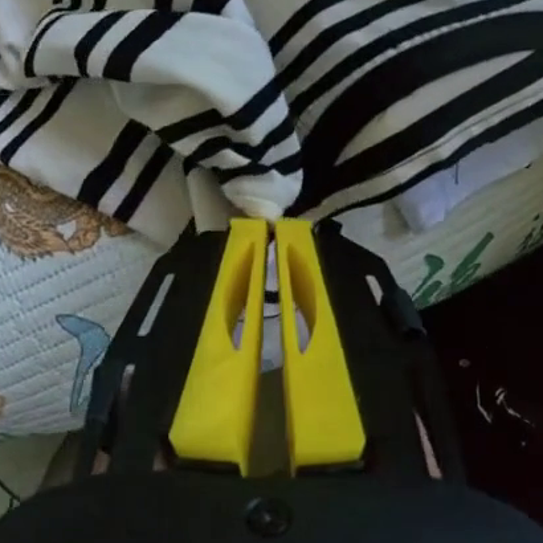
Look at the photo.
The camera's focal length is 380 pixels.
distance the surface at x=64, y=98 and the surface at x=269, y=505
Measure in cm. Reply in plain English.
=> The surface at x=64, y=98 and the surface at x=269, y=505 are 17 cm apart.
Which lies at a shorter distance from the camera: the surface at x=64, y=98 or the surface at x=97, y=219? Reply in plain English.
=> In the comparison between the surface at x=64, y=98 and the surface at x=97, y=219, the closer to the camera is the surface at x=64, y=98.
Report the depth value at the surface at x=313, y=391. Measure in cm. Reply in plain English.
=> The surface at x=313, y=391 is at a depth of 7 cm.
